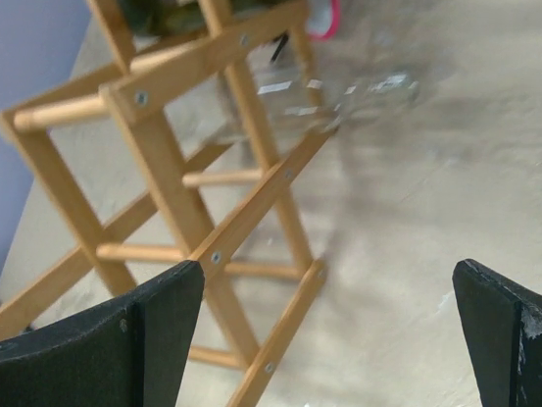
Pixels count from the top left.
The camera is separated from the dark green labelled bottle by 33 cm.
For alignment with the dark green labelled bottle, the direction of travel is left.
